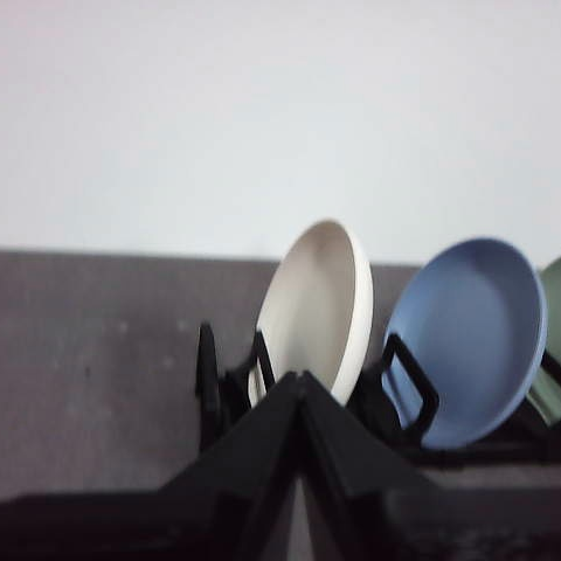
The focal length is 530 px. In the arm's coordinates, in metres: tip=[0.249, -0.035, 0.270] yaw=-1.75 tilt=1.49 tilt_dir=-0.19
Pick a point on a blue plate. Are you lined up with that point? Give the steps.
Blue plate: pixel (473, 341)
Where the gripper would land if lowered straight down: below the picture
Error right in the picture ≈ 0.188 m
Error up in the picture ≈ 0.321 m
Picture right, in the arm's axes = (cos(yaw), sin(yaw)) = (cos(-1.75), sin(-1.75)) = (-0.178, -0.984)
Picture up, in the arm's axes = (-sin(yaw), cos(yaw)) = (0.984, -0.178)
Move = error right × picture right + error up × picture up = 0.188 × (-0.178, -0.984) + 0.321 × (0.984, -0.178) = (0.282, -0.242) m
New position = tip + move = (0.249, -0.035) + (0.282, -0.242) = (0.531, -0.277) m
Distance to move = √(0.282² + (-0.242)²) = 0.372 m
Lined up (within 0.02 m)? 0.372 ≥ 0.02, so no
